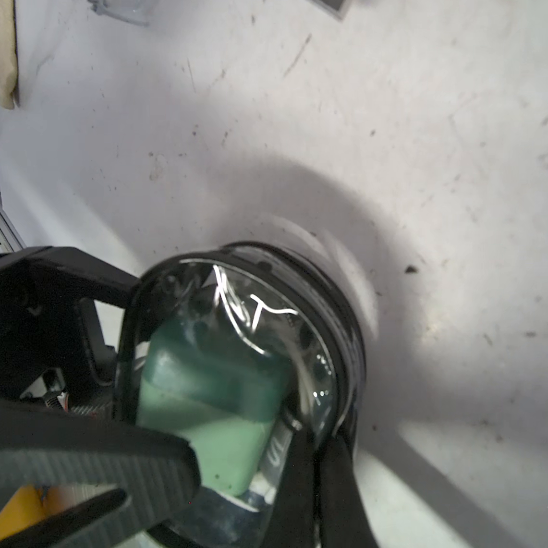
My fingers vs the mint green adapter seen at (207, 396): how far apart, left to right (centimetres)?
3.0 centimetres left
